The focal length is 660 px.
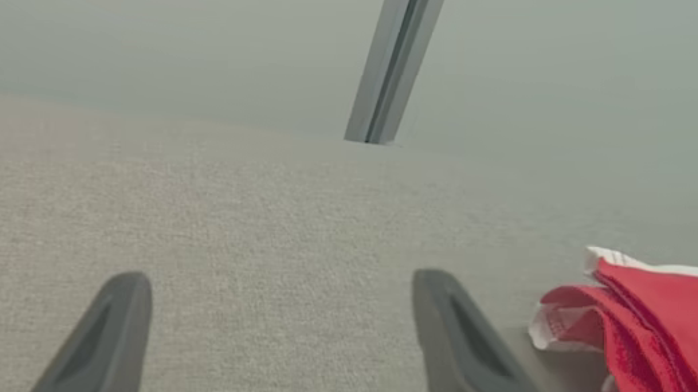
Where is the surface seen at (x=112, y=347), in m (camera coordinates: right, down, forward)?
(-0.031, 0.020, 0.083)

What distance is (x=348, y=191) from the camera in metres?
0.40

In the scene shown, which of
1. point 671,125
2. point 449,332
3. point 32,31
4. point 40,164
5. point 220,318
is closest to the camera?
point 449,332

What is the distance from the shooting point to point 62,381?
0.08 m

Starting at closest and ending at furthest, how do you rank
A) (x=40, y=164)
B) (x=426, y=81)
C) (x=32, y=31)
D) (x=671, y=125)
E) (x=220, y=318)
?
(x=220, y=318)
(x=40, y=164)
(x=32, y=31)
(x=426, y=81)
(x=671, y=125)

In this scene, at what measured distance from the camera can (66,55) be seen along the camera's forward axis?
64.9 centimetres

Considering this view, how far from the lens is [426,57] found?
78.4cm

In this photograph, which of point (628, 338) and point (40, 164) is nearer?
point (628, 338)

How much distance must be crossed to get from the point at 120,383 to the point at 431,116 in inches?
30.00

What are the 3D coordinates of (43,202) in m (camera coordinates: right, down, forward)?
(-0.142, 0.003, 0.296)

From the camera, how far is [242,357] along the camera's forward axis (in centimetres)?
24.7

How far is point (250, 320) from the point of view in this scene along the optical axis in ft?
0.87

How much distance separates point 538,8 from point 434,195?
0.45m

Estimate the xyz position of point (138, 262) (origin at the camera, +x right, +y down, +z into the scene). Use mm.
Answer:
(-91, 29, 276)

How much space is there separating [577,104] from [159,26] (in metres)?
0.52

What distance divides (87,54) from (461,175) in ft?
1.33

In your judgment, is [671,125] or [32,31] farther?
[671,125]

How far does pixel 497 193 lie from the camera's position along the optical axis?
0.46m

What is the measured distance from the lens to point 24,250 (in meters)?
0.26

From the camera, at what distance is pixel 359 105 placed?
77.7 centimetres

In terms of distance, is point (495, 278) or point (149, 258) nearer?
point (149, 258)

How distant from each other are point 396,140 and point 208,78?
0.808ft

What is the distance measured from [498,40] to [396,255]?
0.52 metres
